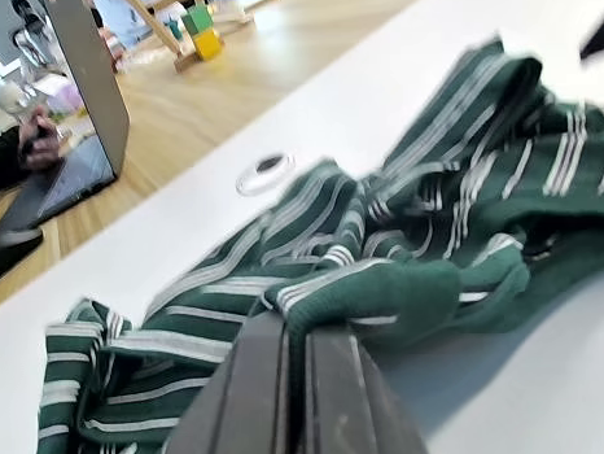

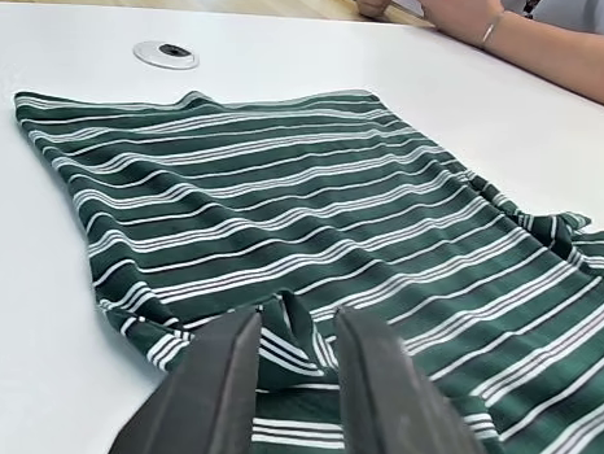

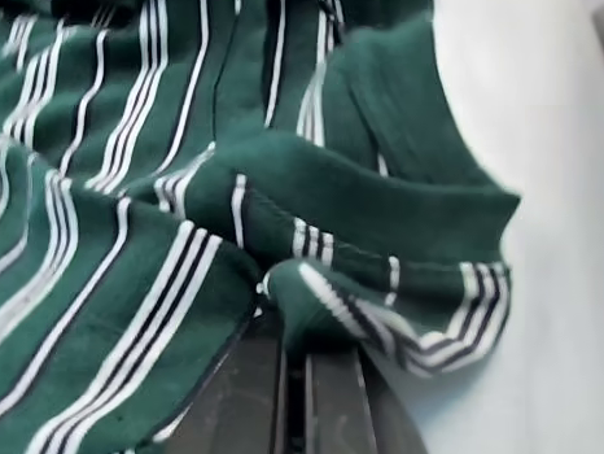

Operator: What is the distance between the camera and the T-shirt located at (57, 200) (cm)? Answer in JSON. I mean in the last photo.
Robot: {"estimate_cm": 13.0}
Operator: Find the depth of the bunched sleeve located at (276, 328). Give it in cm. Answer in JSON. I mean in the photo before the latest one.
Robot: {"estimate_cm": 16.6}
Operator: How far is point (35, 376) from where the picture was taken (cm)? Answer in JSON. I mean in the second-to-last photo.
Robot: {"estimate_cm": 14.2}
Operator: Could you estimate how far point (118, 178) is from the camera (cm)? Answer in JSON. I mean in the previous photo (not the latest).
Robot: {"estimate_cm": 23.1}
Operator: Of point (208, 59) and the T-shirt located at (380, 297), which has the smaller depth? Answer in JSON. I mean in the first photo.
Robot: {"estimate": "T-shirt located at (380, 297)"}
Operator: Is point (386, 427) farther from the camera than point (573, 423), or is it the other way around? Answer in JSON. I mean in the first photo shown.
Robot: {"estimate": "point (573, 423)"}
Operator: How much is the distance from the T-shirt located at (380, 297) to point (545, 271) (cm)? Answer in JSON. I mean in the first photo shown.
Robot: {"estimate_cm": 10.0}
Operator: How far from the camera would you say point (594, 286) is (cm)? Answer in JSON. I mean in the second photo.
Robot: {"estimate_cm": 27.0}
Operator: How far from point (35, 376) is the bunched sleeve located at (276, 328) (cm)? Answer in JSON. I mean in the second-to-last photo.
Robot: {"estimate_cm": 9.6}
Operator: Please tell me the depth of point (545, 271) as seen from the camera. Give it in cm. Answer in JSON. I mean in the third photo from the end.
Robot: {"estimate_cm": 15.3}
